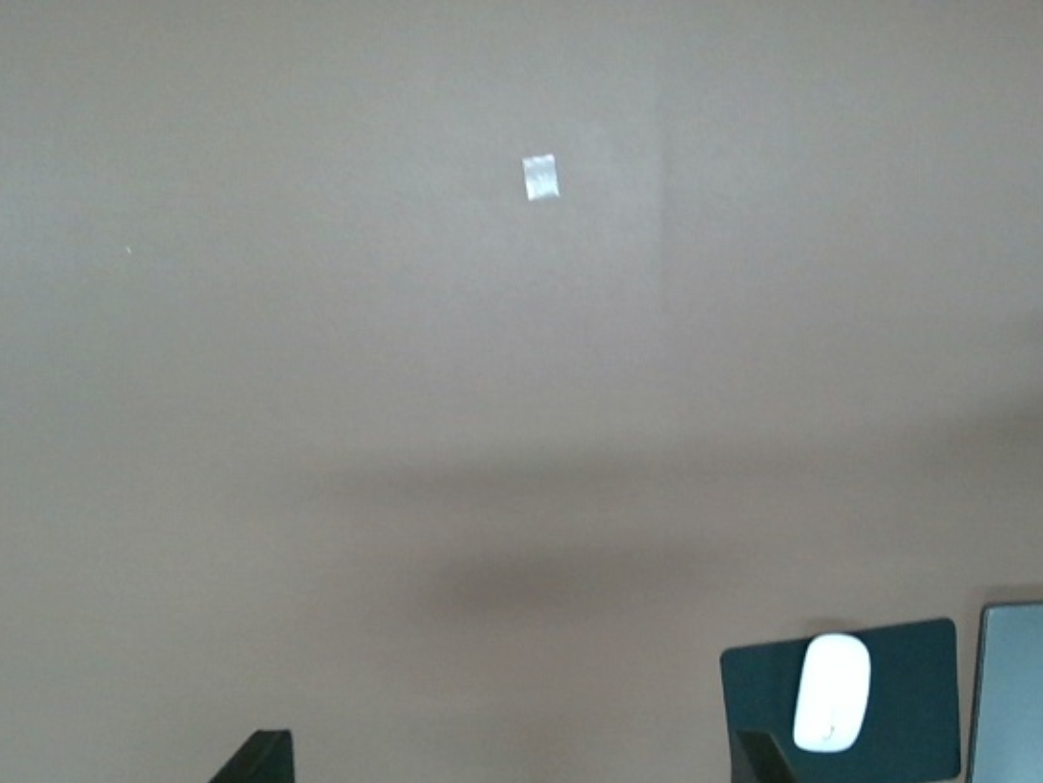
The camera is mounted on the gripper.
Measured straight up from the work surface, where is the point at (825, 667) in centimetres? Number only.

1.7

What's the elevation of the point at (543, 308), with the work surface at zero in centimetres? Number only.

0.0

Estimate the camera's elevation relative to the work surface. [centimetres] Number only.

59.9

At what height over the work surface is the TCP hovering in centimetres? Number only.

45.4

